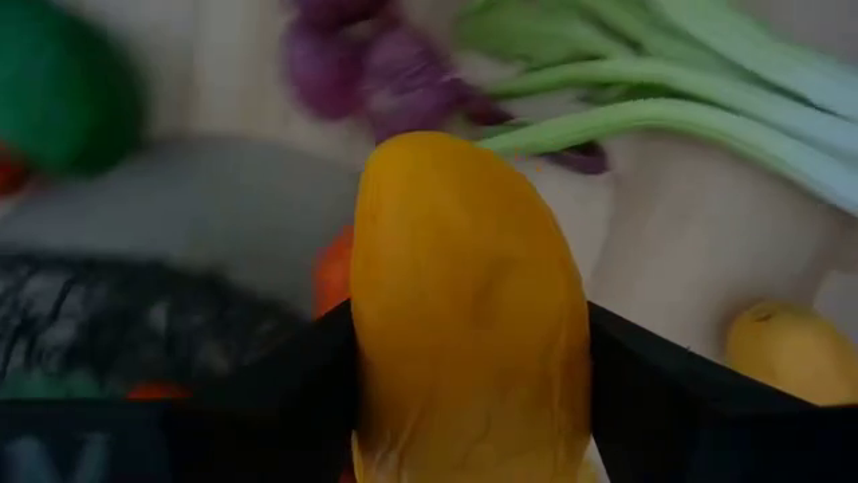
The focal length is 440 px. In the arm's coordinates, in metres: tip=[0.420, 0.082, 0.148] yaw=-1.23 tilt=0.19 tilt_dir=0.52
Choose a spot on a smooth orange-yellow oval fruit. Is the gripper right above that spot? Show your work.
Smooth orange-yellow oval fruit: pixel (468, 309)
Going straight down, the gripper lands at: (472, 321)
Offset right in the image ≈ -0.002 m
Offset up in the image ≈ 0.011 m
Image right, in the arm's axes = (cos(yaw), sin(yaw)) = (cos(-1.23), sin(-1.23)) = (0.334, -0.942)
Image up, in the arm's axes = (-sin(yaw), cos(yaw)) = (0.942, 0.334)
Move = offset right * image right + offset up * image up = -0.002 * (0.334, -0.942) + 0.011 * (0.942, 0.334) = (0.010, 0.006) m
Target = tip + move = (0.420, 0.082) + (0.010, 0.006) = (0.430, 0.088) m
Distance to move = sqrt(0.010^2 + 0.006^2) = 0.012 m
Lined up (within 0.02 m)? 0.012 < 0.02, so yes
